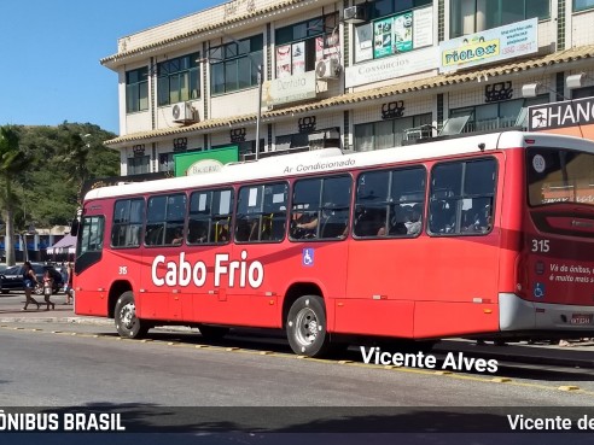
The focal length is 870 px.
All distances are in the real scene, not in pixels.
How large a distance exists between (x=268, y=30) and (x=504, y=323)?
72.7 feet

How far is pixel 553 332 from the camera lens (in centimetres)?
1171

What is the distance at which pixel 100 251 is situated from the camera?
20035mm

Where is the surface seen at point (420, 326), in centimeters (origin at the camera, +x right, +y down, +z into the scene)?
(181, 152, 1264)

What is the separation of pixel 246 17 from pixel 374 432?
82.5ft

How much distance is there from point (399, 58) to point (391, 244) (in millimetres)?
14372

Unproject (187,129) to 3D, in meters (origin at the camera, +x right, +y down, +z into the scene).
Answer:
(-4.30, -3.66, 34.27)

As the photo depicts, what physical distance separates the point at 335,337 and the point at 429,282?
2.70 meters

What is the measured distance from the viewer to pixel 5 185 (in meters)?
70.3

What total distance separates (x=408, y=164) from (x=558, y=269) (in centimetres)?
276

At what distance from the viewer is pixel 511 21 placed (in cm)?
2307

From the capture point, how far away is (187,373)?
12.7 metres

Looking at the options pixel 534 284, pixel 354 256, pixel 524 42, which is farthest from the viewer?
pixel 524 42

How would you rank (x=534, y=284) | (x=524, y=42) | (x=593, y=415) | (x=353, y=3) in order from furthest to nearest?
(x=353, y=3) → (x=524, y=42) → (x=534, y=284) → (x=593, y=415)

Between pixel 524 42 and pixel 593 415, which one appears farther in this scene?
pixel 524 42

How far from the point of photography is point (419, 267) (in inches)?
499

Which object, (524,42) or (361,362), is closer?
(361,362)

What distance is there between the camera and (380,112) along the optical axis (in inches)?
1062

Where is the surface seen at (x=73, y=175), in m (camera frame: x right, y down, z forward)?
(-20.57, -4.33, 80.42)

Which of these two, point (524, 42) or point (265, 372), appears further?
point (524, 42)

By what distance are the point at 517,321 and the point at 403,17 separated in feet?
55.1

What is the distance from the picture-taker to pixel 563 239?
38.6 feet

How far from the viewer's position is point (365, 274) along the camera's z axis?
13665 millimetres
